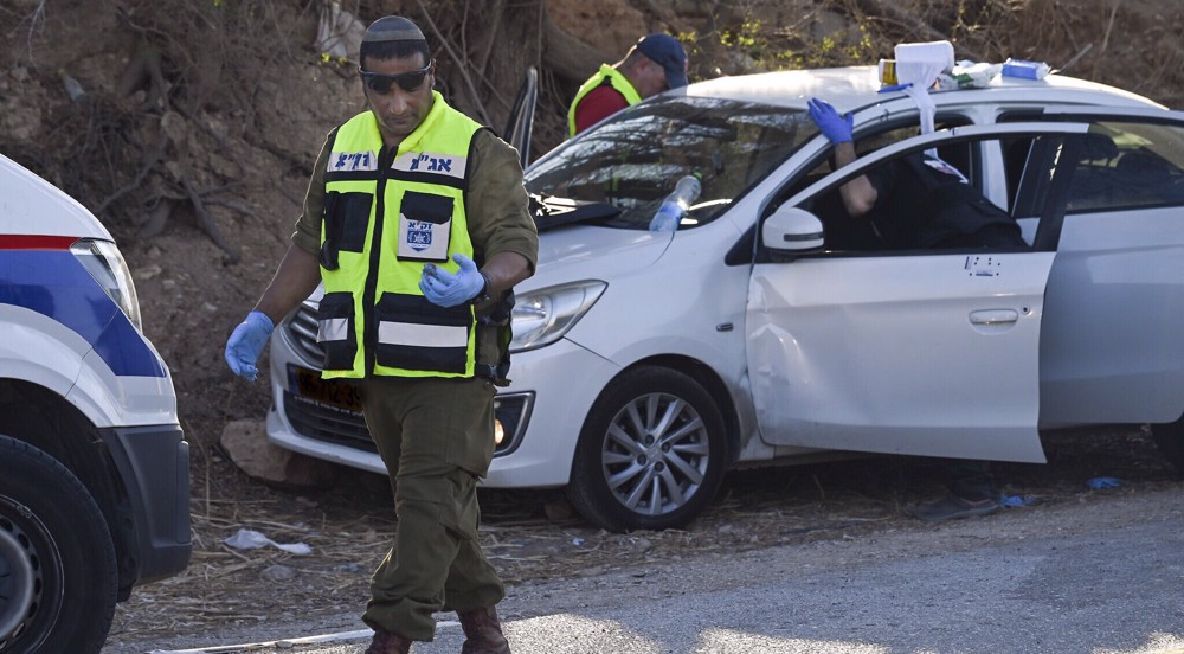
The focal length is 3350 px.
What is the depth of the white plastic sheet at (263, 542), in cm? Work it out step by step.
Edges: (224, 540), (312, 548)
Physical size: about 35.7 cm
Size in the image = sqrt((312 - 224)^2 + (548 - 540)^2) = 88 px
Distance = focal length * physical size / size in the image = 3350 * 35.7 / 88 = 1359.0 cm
